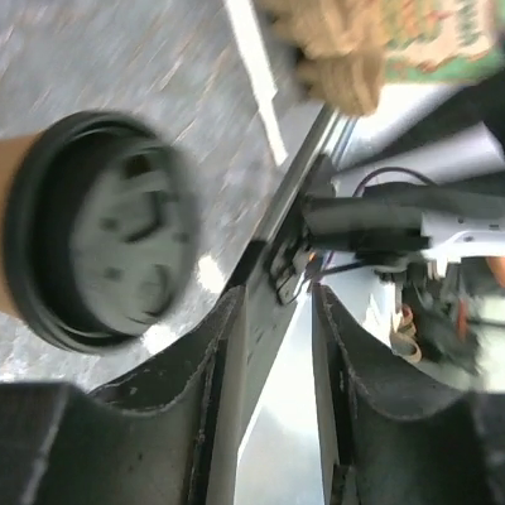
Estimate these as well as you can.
Q: Find the left/right offset of the tan-brown paper cup located at <62, 226> relative to the tips of the gripper. (in inches) Just the number. Use signs: + is right.
A: -2.6
Q: How far in front of the tool tip does the tan-brown paper cup located at <62, 226> sit along the tool axis, ignoring sideways offset? (in inches) Just the number.
A: 0.7
